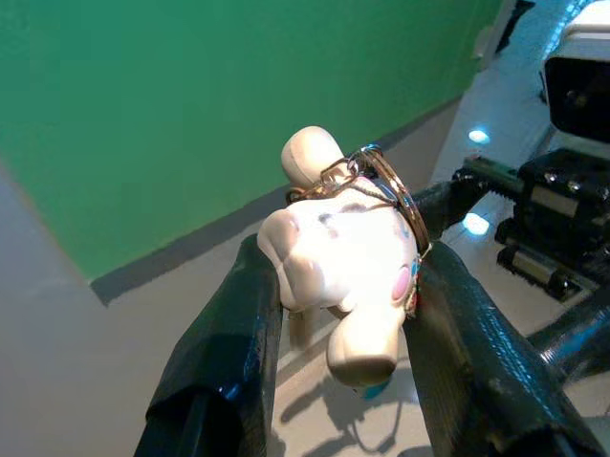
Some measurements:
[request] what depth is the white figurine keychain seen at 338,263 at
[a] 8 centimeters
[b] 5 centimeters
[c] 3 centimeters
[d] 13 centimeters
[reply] a
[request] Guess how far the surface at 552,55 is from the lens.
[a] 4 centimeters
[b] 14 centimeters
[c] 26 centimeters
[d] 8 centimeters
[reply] b
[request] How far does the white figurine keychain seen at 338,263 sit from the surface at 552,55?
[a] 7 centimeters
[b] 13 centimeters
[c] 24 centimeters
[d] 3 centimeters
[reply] b
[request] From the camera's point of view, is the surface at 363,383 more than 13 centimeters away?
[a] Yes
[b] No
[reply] b
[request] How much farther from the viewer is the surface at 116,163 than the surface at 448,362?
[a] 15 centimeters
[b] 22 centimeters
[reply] b
